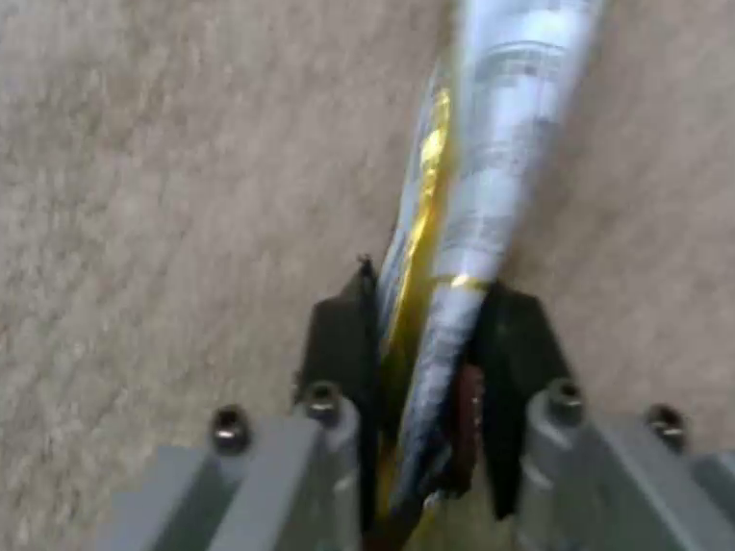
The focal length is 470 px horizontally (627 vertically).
the surface at column 39, row 129 depth value (millimeters): 144
distance from camera to the surface at column 210, row 27 (millimeters): 147
the surface at column 358, row 382 observed depth (millimeters): 90
the surface at column 82, row 61 distance from viewpoint (millimeters): 148
camera-to-surface at column 206, row 39 distance (millimeters): 147
